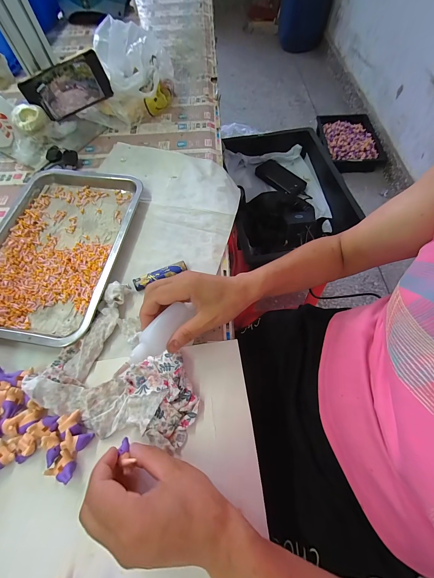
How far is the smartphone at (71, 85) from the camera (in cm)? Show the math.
Edges: (29, 103), (103, 68)
True size across the line of sight ≈ 17.0 cm
Size in pixels = √((103 - 29)² + (103 - 68)²) = 82 px
Focal length ≈ 250 px
Depth = focal length · true size / size in pixels = 250 · 17.0 / 82 = 51.8 cm
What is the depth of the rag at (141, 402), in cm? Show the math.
Edges: (85, 400), (199, 400)
True size across the line of sight ≈ 13.3 cm
Size in pixels = 199 - 85 = 114 px
Depth = focal length · true size / size in pixels = 250 · 13.3 / 114 = 29.2 cm
